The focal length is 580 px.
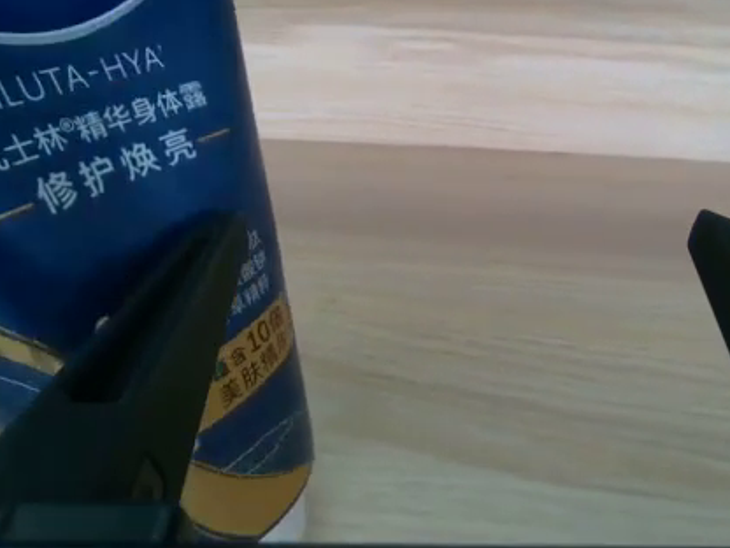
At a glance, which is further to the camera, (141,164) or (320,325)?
(320,325)

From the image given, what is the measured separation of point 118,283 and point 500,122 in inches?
13.99

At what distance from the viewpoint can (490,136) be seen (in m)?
0.421

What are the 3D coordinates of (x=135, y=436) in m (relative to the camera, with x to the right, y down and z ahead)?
(-0.029, 0.021, 0.079)

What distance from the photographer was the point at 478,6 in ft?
1.206

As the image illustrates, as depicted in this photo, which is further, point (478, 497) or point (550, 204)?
point (550, 204)

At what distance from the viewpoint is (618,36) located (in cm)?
35.4

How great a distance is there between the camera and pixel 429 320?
0.278 metres

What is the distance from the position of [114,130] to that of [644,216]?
313mm

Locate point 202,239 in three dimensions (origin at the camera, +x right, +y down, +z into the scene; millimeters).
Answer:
(-29, -6, 111)

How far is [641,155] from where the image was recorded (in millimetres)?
399

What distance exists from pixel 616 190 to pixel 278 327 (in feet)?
0.977

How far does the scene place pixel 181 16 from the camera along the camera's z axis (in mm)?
107

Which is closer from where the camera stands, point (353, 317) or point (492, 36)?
point (353, 317)

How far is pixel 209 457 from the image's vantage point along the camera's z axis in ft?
0.439

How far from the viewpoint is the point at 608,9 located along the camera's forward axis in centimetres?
34.7

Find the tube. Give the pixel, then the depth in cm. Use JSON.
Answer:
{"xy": [65, 204], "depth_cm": 10.3}

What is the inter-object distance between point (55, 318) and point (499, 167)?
0.341 meters
